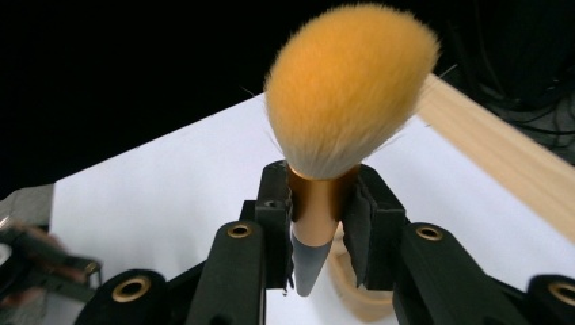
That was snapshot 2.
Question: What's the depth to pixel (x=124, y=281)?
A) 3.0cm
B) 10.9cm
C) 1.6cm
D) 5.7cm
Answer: D

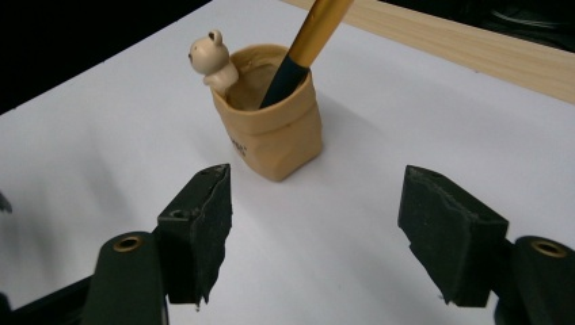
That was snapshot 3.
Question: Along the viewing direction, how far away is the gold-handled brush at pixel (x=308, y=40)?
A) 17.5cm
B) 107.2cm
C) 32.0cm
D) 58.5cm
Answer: A

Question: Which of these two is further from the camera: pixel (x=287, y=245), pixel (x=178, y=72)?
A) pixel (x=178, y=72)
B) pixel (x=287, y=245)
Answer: A

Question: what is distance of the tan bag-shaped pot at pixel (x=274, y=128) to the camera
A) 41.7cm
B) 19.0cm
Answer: B

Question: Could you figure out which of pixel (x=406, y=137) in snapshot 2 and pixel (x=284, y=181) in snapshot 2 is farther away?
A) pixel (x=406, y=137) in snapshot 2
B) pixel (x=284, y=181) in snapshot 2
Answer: A

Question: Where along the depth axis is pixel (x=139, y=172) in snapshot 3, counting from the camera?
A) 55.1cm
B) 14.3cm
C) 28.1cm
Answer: C

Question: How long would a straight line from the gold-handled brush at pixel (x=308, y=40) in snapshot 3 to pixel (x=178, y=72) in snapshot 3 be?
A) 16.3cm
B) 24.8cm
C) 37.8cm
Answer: B

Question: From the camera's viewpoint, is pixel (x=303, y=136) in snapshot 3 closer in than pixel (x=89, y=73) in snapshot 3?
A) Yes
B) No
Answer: A

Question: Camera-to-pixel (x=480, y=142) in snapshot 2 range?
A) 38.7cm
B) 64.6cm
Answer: A

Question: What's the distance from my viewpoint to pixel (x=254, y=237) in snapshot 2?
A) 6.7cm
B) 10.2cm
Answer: A

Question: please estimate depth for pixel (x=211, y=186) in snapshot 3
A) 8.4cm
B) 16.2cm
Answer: A

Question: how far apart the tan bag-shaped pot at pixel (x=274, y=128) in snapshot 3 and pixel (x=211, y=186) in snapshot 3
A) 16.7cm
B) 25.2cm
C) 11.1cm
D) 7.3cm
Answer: C

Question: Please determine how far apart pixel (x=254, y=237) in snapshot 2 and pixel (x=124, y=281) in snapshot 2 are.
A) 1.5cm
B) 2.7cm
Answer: B

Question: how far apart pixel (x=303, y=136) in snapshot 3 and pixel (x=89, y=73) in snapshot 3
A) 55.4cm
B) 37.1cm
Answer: B

